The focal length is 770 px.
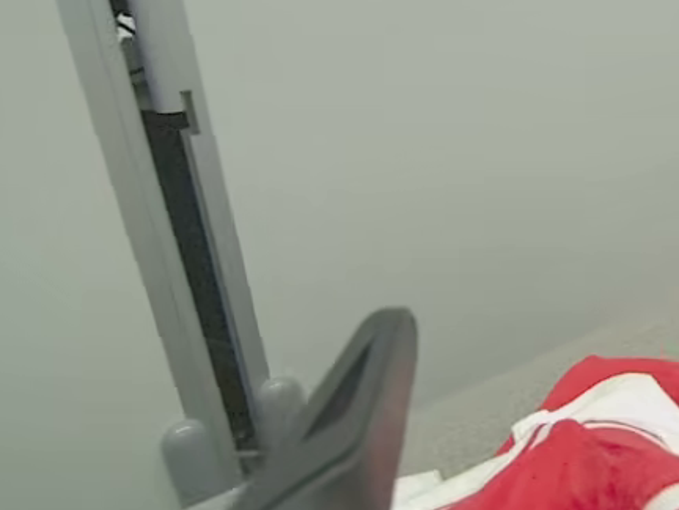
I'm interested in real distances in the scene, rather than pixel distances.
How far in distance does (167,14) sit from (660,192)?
1.862 ft

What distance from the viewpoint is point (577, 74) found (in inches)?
31.84

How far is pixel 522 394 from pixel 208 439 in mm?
402

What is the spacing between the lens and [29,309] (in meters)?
0.66

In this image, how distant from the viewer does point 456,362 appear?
0.84 metres

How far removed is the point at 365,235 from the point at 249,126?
0.14m

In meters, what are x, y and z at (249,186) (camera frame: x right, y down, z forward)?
(-0.069, -0.056, 0.711)

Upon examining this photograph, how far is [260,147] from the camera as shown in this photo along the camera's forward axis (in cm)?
70.7

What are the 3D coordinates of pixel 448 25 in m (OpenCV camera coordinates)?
(0.102, -0.213, 0.742)

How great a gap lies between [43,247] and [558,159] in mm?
484

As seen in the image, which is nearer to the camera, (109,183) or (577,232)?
(109,183)

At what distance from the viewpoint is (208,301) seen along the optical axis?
2.381 ft

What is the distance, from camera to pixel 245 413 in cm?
76.3

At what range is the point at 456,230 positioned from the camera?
79.8cm

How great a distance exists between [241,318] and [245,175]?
0.13 m

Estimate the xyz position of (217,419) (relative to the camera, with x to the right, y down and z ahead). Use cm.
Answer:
(-10.5, 15.0, 75.1)

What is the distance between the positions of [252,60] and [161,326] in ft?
0.76

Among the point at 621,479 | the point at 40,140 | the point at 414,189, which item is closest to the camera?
the point at 621,479

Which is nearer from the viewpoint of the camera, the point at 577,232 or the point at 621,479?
the point at 621,479

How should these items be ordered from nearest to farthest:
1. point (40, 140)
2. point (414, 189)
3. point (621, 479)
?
1. point (621, 479)
2. point (40, 140)
3. point (414, 189)

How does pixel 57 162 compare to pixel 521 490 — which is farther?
pixel 57 162

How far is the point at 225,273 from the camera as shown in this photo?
2.367 feet

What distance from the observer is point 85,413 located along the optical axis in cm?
69.3
